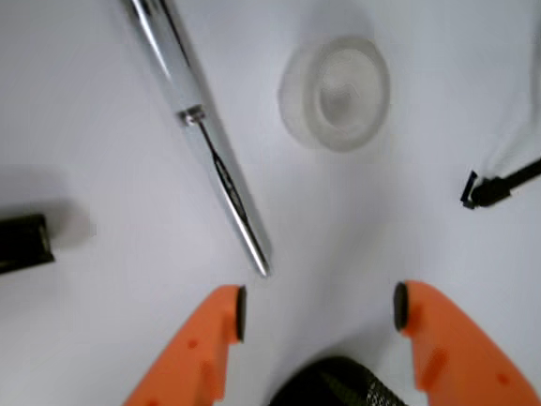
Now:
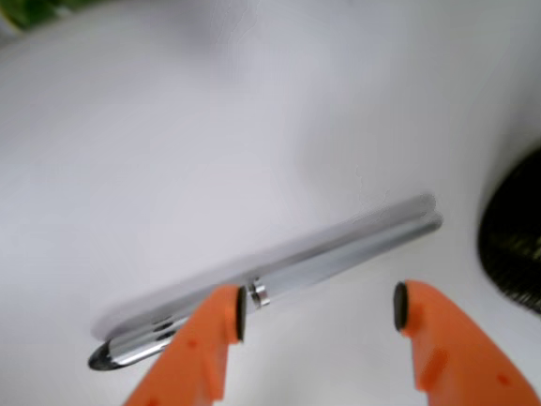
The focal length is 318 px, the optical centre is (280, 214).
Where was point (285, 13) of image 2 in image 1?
[113, 289]
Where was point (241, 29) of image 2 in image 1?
[69, 300]
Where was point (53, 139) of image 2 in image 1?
out of view
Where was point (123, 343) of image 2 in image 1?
out of view
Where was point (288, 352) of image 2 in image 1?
out of view
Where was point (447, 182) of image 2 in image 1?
[238, 395]
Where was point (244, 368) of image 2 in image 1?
out of view
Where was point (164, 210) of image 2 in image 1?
out of view
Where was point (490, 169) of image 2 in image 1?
[273, 384]
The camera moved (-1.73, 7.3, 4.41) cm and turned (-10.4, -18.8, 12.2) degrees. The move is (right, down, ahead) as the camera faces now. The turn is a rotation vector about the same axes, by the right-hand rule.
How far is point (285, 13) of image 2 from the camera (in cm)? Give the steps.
Match in image 1: (113, 289)
Lens distortion: small
Without the rotation = (113, 289) rotated by (10.4, 18.8, -12.2) degrees = (243, 244)
Disparity in y = 244 − 13 = 231 px
Pixels from centre = 244 − 214 = 30 px
Depth = (focal length × move down − pixels from centre × move ahead) ÷ disparity = (318 × 7.3 − 30 × 4.41) ÷ 231 = (2321.4 − 132.3) ÷ 231 = 2189.1 ÷ 231 = 9.5 cm
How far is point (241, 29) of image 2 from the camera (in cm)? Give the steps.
Match in image 1: (69, 300)
Lens distortion: small
Without the rotation = (69, 300) rotated by (10.4, 18.8, -12.2) degrees = (213, 259)
Disparity in y = 259 − 29 = 230 px
Pixels from centre = 259 − 214 = 45 px
Depth = (focal length × move down − pixels from centre × move ahead) ÷ disparity = (318 × 7.3 − 45 × 4.41) ÷ 230 = (2321.4 − 198.45) ÷ 230 = 2122.95 ÷ 230 = 9.2 cm
